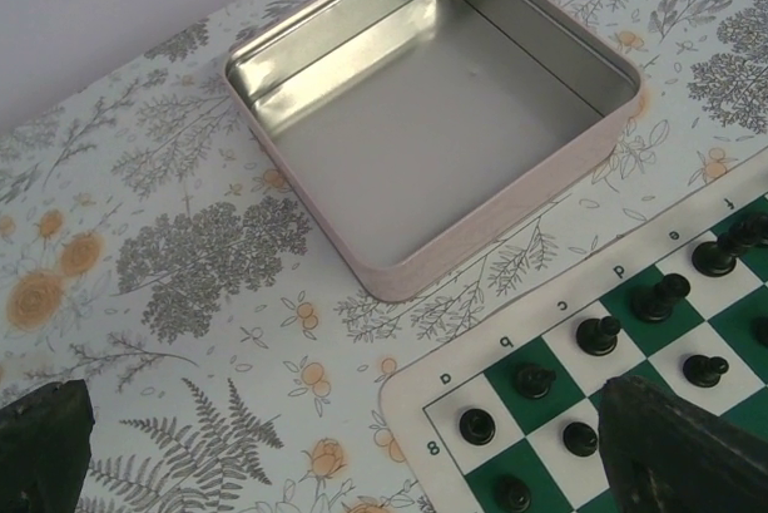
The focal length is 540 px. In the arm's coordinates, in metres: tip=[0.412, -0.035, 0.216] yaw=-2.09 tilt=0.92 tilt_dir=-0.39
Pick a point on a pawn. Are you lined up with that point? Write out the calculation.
Pawn: pixel (703, 368)
Where the gripper would land if lowered vertically: (413, 461)
Offset right in the image ≈ 0.143 m
Offset up in the image ≈ 0.038 m
Image right, in the arm's axes = (cos(yaw), sin(yaw)) = (cos(-2.09), sin(-2.09)) = (-0.496, -0.868)
Image up, in the arm's axes = (-sin(yaw), cos(yaw)) = (0.868, -0.496)
Move = offset right × image right + offset up × image up = 0.143 × (-0.496, -0.868) + 0.038 × (0.868, -0.496) = (-0.038, -0.143) m
New position = tip + move = (0.412, -0.035) + (-0.038, -0.143) = (0.374, -0.178) m
Distance to move = √((-0.038)² + (-0.143)²) = 0.148 m
Lined up (within 0.02 m)? 0.148 ≥ 0.02, so no
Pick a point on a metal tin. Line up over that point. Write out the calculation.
Metal tin: pixel (437, 100)
Where the gripper would land if lowered vertically: (413, 461)
Offset right in the image ≈ 0.032 m
Offset up in the image ≈ 0.221 m
Image right, in the arm's axes = (cos(yaw), sin(yaw)) = (cos(-2.09), sin(-2.09)) = (-0.496, -0.868)
Image up, in the arm's axes = (-sin(yaw), cos(yaw)) = (0.868, -0.496)
Move = offset right × image right + offset up × image up = 0.032 × (-0.496, -0.868) + 0.221 × (0.868, -0.496) = (0.176, -0.137) m
New position = tip + move = (0.412, -0.035) + (0.176, -0.137) = (0.588, -0.172) m
Distance to move = √(0.176² + (-0.137)²) = 0.223 m
Already lined up (within 0.02 m)? 0.223 ≥ 0.02, so no
